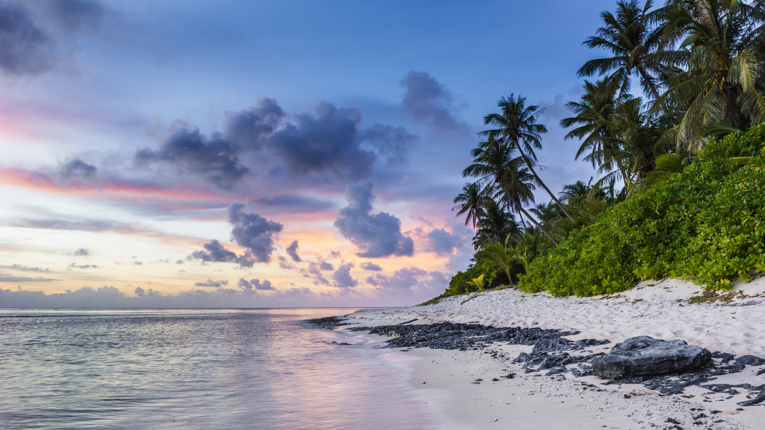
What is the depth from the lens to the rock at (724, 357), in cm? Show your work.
Edges: (711, 354), (734, 358)
Physical span across the line of sight ≈ 28.8 cm
Apparent span = √((734 - 711)² + (358 - 354)²) = 23 px
Focal length ≈ 380 px
Depth = focal length · physical span / apparent span = 380 · 28.8 / 23 = 475.8 cm
